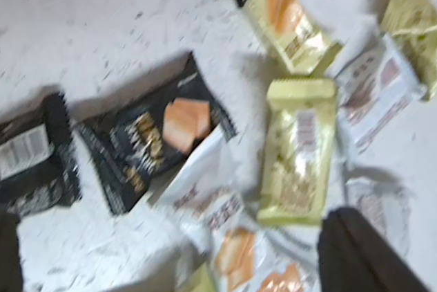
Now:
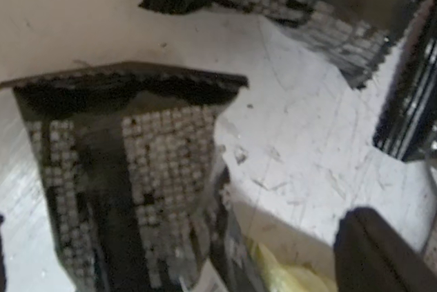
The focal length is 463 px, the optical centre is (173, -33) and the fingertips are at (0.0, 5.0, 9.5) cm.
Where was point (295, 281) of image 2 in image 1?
out of view
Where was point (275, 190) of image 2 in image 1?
[72, 285]
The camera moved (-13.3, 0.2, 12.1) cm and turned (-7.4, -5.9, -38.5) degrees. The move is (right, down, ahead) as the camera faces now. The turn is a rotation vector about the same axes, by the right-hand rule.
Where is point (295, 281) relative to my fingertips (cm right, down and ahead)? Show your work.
In image 1: out of view, so can't triangulate
Depth by eye: about 13.1 cm
Right of the camera: about 3.5 cm
Down from the camera: about 8.3 cm
Offset = (right, down, depth) - fingertips = (3.5, 8.3, 13.1) - (0.0, 5.0, 9.5) = (3.5, 3.3, 3.6) cm
Is that point where the fingertips would close? no
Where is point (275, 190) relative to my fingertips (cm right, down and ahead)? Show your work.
In image 1: (72, 285)
Lens distortion: small
Corrected for the turn = (72, 285) rotated by (7.4, 5.9, 38.5) degrees = (-18, 97)
Disparity in x = -18 - 275 = -293 px
Pixels from centre = -18 - 173 = -191 px
Depth = (focal length * move right - pixels from centre * move ahead) / disparity = (463 * (-13.3) - (-191) * 12.1) / (-293) = (-6157.9 - (-2311.1)) / (-293) = -3846.8 / (-293) = 13.1 cm
Right of the camera: about 2.9 cm
Down from the camera: about 5.9 cm
Offset = (right, down, depth) - fingertips = (2.9, 5.9, 13.1) - (0.0, 5.0, 9.5) = (2.9, 0.9, 3.6) cm
Is that point where the fingertips would close? no
